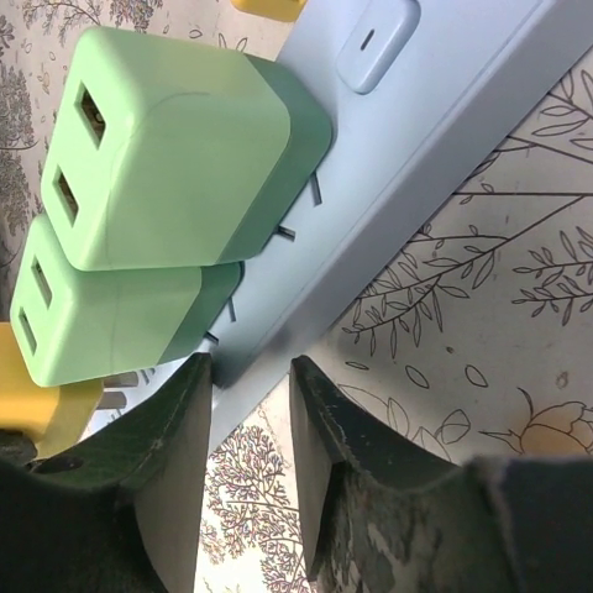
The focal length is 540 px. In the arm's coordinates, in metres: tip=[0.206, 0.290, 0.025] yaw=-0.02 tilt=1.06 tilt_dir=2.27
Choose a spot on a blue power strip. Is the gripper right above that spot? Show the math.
Blue power strip: at (418, 111)
Where the gripper would land: (251, 368)
Offset right in the picture ≈ 0.056 m
Offset up in the picture ≈ 0.060 m
Picture right, in the arm's axes = (cos(yaw), sin(yaw)) = (cos(-0.02), sin(-0.02)) = (1.000, -0.020)
Picture up, in the arm's axes = (-sin(yaw), cos(yaw)) = (0.020, 1.000)
Move = offset right · picture right + offset up · picture up = 0.056 · (1.000, -0.020) + 0.060 · (0.020, 1.000) = (0.057, 0.059) m
Target = tip + move = (0.206, 0.290) + (0.057, 0.059) = (0.263, 0.349) m
Distance to move = √(0.057² + 0.059²) = 0.082 m
Lined up (within 0.02 m)? 0.082 ≥ 0.02, so no
